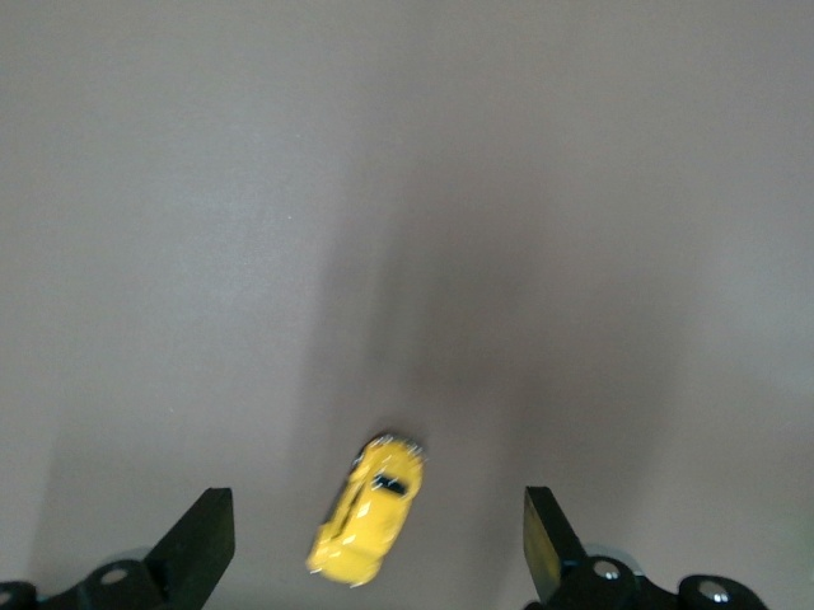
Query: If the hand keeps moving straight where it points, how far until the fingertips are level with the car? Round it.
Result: 0.15 m
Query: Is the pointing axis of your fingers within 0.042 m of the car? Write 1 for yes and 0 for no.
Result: 0
